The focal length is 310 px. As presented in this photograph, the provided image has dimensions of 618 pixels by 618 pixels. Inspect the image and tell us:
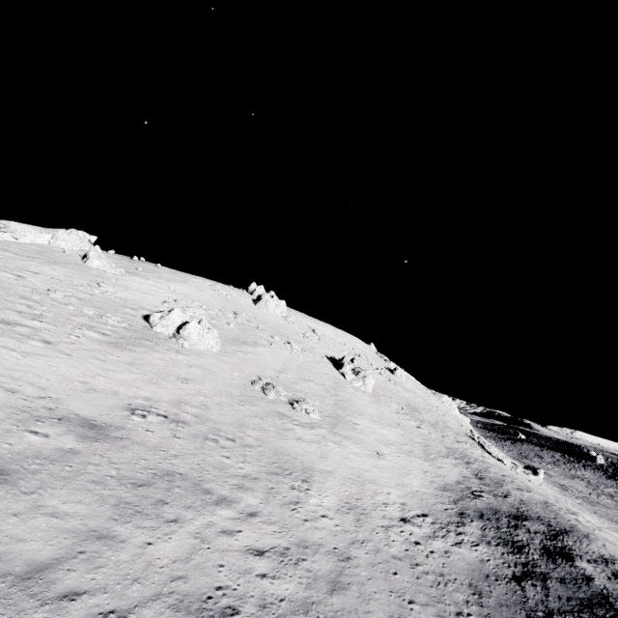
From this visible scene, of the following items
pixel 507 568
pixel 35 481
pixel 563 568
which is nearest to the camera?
pixel 35 481

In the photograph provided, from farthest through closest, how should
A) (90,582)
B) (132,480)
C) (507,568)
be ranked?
(507,568), (132,480), (90,582)

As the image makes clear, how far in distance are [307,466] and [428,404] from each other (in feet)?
152

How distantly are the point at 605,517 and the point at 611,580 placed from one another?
3978cm

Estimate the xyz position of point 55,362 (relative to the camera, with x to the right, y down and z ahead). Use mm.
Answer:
(-14843, 3138, 18094)

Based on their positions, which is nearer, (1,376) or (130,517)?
(130,517)

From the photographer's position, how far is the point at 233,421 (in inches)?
804

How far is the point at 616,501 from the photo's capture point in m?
73.3

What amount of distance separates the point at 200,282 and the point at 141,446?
142ft

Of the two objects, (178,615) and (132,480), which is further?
(132,480)

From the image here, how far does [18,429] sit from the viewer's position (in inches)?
483

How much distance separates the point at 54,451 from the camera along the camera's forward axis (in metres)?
12.0

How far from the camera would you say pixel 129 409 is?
659 inches

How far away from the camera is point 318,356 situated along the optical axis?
47469mm

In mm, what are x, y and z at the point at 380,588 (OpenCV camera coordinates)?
(2790, 10842, 11984)

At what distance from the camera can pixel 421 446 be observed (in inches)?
1282

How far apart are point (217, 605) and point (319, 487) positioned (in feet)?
31.2

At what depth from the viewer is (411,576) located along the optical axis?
13.4 meters

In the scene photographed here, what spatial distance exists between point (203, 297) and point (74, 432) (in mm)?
35015

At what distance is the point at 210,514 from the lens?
12383 millimetres

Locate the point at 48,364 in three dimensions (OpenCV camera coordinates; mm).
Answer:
(-14830, 3164, 17609)

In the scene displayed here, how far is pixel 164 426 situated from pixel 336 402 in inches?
808

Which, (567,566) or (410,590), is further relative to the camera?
(567,566)
